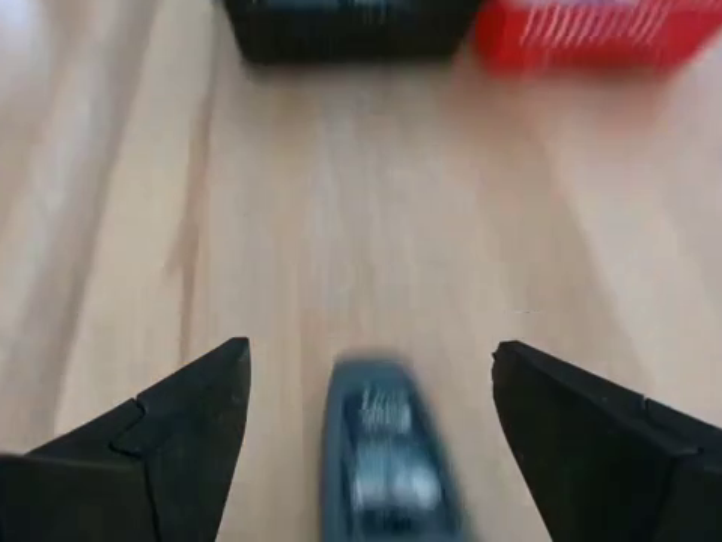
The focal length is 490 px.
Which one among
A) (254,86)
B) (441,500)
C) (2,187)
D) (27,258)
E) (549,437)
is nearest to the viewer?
(549,437)

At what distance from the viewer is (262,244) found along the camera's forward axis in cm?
22.8

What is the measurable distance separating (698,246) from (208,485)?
0.26 metres

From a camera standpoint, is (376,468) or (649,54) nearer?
(376,468)

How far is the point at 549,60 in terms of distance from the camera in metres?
0.30

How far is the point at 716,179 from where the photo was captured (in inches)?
11.06

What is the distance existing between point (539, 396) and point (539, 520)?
4.45 inches

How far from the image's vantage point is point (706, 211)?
0.876ft

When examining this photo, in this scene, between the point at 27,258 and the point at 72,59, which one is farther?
the point at 72,59

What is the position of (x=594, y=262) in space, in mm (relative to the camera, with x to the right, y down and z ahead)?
(111, -4, 241)

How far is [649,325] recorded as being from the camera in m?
0.22

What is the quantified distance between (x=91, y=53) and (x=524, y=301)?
29.7cm

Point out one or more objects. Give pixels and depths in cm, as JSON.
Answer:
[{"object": "dark oblong pack", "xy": [385, 449], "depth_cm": 15.0}]

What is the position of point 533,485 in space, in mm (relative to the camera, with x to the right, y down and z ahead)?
(31, 39, 91)

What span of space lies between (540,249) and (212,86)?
208 millimetres

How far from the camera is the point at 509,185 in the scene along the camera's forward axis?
264mm

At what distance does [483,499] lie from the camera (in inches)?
6.95

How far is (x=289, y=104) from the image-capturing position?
0.28m
